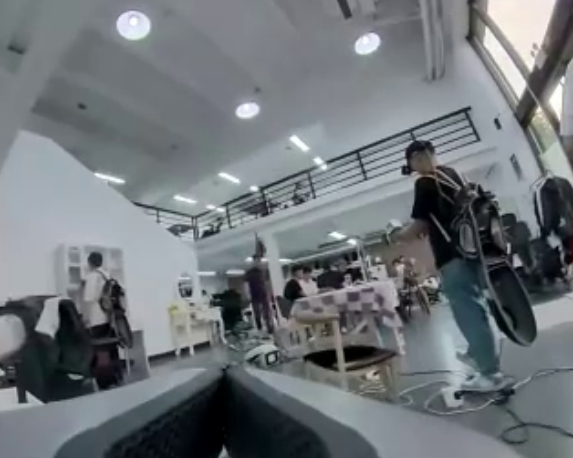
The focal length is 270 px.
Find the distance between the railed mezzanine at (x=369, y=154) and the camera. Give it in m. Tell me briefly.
Roughly 6.15 meters from the viewpoint.
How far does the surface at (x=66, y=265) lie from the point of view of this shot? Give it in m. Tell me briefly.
2.84 meters from the camera.
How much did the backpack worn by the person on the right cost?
Can't tell from the photo.
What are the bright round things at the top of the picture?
Ceiling lights.
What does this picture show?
A tilted view of a bright, high-ceilinged indoor space with an upper level behind a black railing, several people around tables, and a person in a cap with a backpack standing on the right.
